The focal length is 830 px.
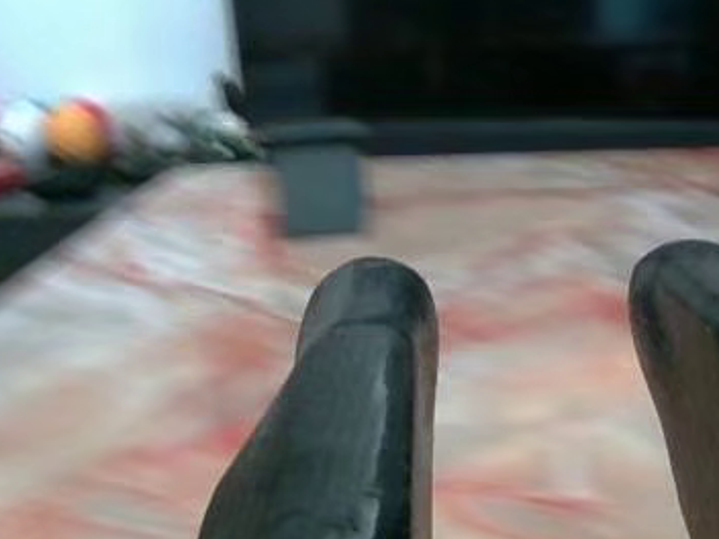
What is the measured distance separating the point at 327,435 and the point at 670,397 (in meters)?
0.047

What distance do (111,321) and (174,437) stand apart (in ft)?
0.503

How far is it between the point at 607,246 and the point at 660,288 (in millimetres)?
478

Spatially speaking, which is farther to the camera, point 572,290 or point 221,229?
point 221,229

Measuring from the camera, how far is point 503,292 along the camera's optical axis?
0.488m

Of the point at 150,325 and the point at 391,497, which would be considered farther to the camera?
the point at 150,325

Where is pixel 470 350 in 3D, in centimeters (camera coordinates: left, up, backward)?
(-5.7, -4.2, -42.2)

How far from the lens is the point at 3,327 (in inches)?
19.95

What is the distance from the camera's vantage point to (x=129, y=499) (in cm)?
32.9

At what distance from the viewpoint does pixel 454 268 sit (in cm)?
53.6

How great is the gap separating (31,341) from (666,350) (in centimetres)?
45.0

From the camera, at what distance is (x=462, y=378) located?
1.287 feet

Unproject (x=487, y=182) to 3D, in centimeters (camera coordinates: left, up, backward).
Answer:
(-11.8, 8.0, -76.3)

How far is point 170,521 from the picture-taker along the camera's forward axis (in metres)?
0.312

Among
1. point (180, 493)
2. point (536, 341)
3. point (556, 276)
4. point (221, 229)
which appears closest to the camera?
point (180, 493)

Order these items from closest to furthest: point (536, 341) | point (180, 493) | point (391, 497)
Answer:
point (391, 497), point (180, 493), point (536, 341)

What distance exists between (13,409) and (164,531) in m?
0.140

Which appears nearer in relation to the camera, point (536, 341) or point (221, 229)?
point (536, 341)

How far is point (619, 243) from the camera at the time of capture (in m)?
0.553

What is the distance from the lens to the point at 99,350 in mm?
465

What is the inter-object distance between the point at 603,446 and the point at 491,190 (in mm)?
430

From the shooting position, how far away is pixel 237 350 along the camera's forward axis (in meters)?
0.448

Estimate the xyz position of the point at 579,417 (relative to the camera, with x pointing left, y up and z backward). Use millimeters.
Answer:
(-96, -65, -350)
